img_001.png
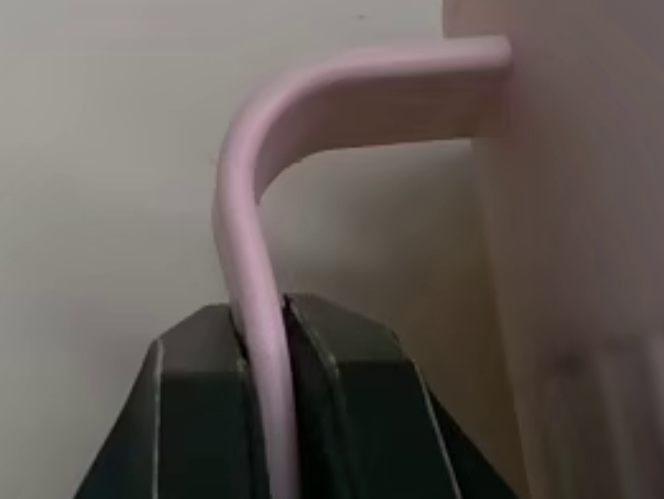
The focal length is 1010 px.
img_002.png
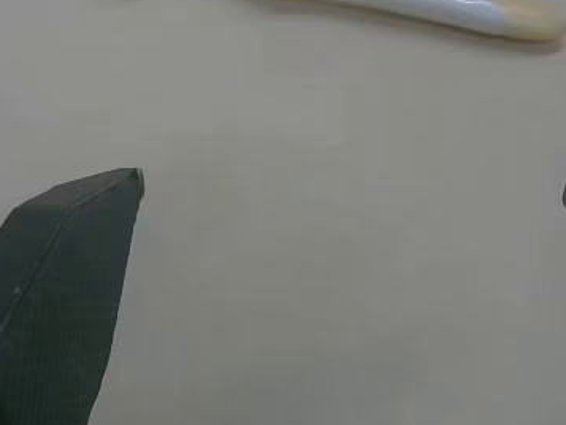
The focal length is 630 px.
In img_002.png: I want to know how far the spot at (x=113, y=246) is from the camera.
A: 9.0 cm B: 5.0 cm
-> A
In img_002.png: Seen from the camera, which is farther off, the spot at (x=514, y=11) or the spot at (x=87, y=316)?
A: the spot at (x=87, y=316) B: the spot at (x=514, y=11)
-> B
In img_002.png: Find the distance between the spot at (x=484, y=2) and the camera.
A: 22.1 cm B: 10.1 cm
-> A
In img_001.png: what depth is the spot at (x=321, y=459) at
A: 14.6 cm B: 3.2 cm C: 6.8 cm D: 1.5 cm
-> C
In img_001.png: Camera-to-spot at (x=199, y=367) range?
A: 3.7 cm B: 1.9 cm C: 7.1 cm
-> C
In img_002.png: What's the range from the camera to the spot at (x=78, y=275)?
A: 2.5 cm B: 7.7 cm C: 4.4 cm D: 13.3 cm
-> B
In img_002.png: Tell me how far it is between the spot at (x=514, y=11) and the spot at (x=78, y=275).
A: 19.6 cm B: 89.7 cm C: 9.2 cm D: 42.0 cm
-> A
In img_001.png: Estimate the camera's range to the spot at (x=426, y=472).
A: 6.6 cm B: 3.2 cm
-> A
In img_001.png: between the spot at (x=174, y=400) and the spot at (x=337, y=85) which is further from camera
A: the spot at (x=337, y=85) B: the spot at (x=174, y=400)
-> A
